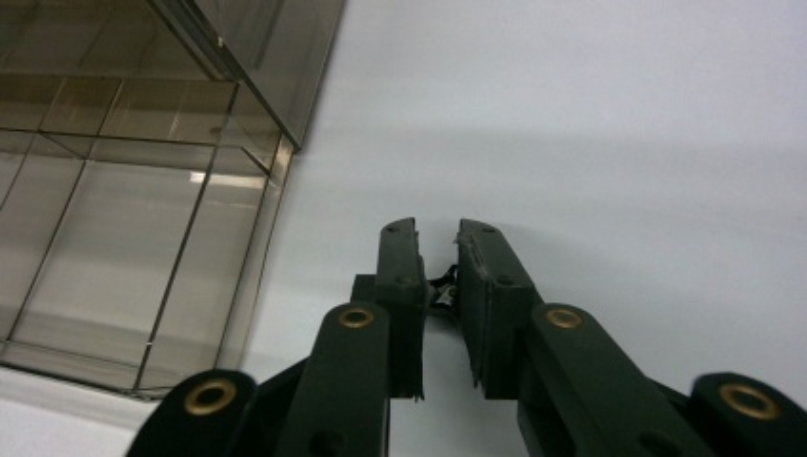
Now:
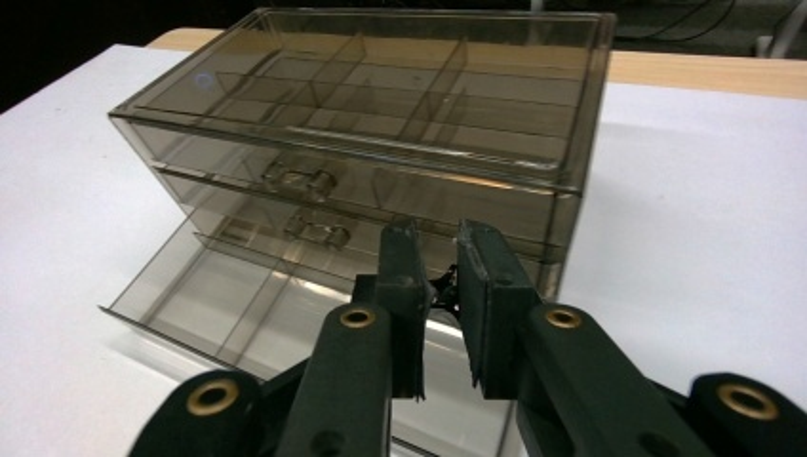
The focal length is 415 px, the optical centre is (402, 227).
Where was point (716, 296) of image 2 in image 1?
[547, 39]
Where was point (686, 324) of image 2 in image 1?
[501, 90]
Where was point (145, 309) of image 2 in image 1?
out of view
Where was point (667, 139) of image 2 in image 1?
out of view
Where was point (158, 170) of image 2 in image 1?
out of view
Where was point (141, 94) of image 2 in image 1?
out of view
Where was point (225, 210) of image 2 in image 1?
out of view
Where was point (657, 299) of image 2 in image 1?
[465, 63]
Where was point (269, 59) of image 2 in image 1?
out of view
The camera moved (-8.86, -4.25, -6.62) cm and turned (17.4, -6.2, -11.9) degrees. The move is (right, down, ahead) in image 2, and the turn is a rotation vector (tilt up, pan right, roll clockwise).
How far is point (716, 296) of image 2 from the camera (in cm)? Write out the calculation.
Same point in image 1: (547, 39)
Lens distortion: small
With the camera's turn undone = (547, 39) rotated by (-17.4, 6.2, 11.9) degrees = (609, 207)
Disparity in x = 609 − 716 = -107 px
Pixels from centre = 609 − 402 = 207 px
Depth = (focal length × move right − pixels from centre × move ahead) / disparity = (415 × (-8.86) − 207 × (-6.62)) / (-107) = (-3676.9 − (-1370.34)) / (-107) = -2306.56 / (-107) = 21.6 cm
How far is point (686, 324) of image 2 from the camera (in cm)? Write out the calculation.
Same point in image 1: (501, 90)
Lens distortion: small
With the camera's turn undone = (501, 90) rotated by (-17.4, 6.2, 11.9) degrees = (558, 245)
Disparity in x = 558 − 686 = -128 px
Pixels from centre = 558 − 402 = 156 px
Depth = (focal length × move right − pixels from centre × move ahead) / disparity = (415 × (-8.86) − 156 × (-6.62)) / (-128) = (-3676.9 − (-1032.72)) / (-128) = -2644.18 / (-128) = 20.7 cm
